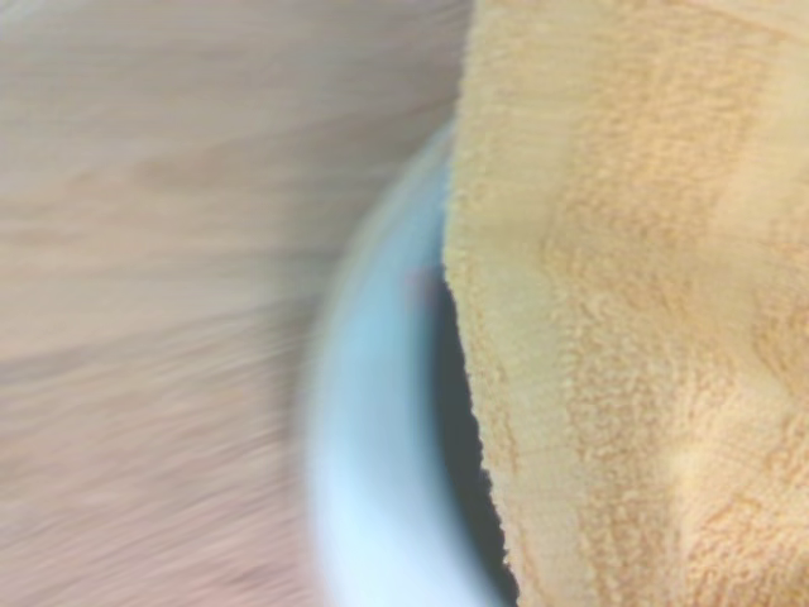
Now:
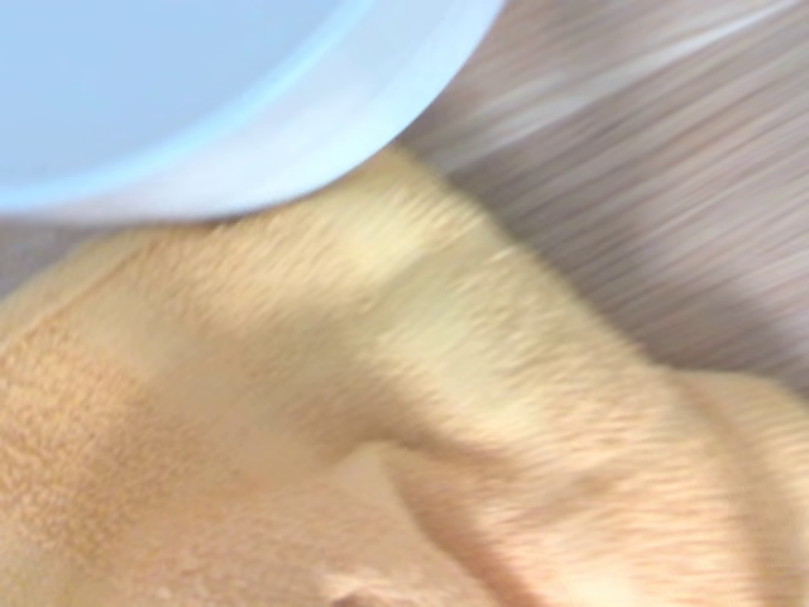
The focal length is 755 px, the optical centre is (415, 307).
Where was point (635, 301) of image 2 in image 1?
out of view
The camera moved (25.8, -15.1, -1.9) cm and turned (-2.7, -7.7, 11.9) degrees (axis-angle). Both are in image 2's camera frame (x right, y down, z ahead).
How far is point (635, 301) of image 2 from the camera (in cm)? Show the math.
Same point in image 1: out of view, so can't triangulate
Depth by eye ≈ 18.2 cm
